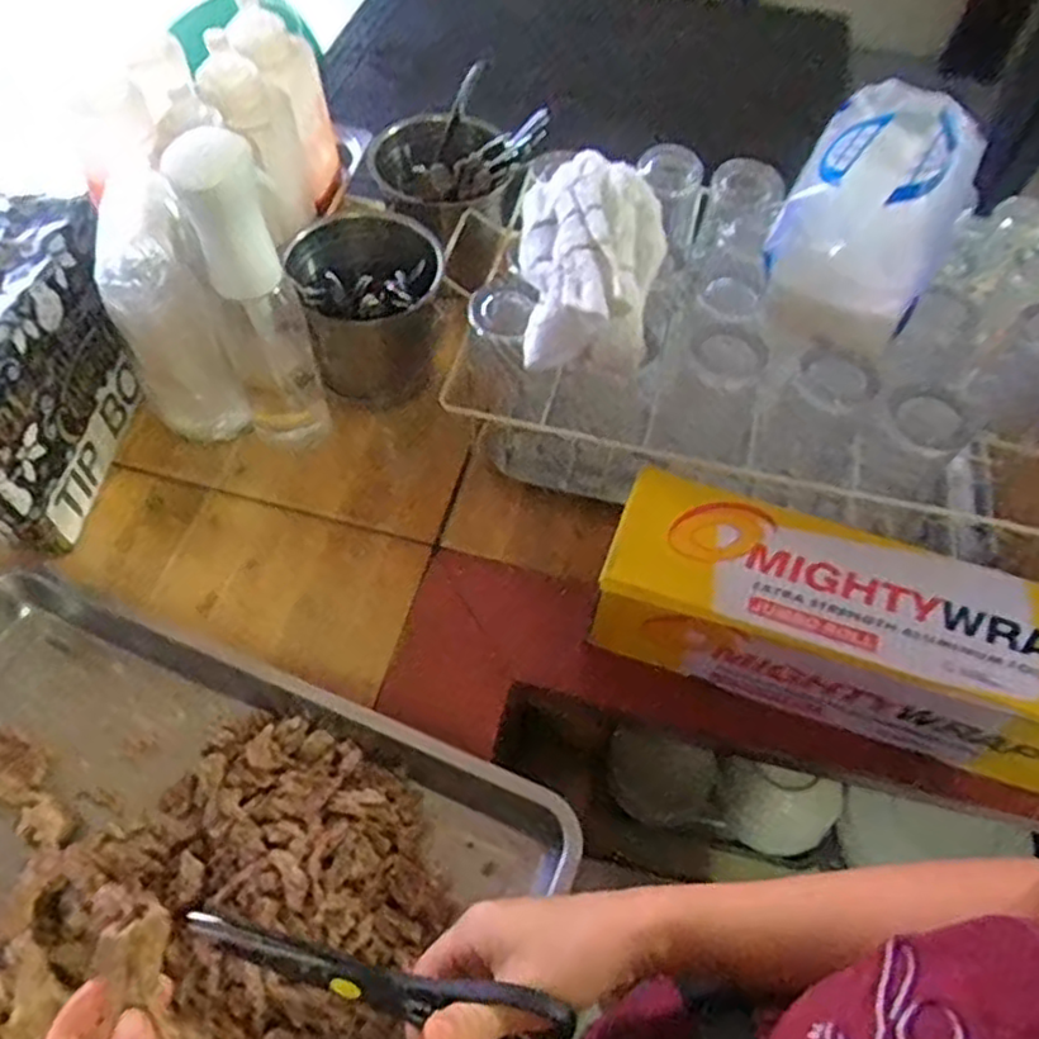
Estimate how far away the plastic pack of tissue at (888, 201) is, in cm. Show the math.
Edges: (934, 90), (809, 338)
Real size ≈ 22.4 cm
Size in pixels = √((934 − 809)² + (338 − 90)²) = 278 px
Focal length ≈ 820 px
Depth = focal length × real size ÷ size in pixels = 820 × 22.4 ÷ 278 = 66.1 cm
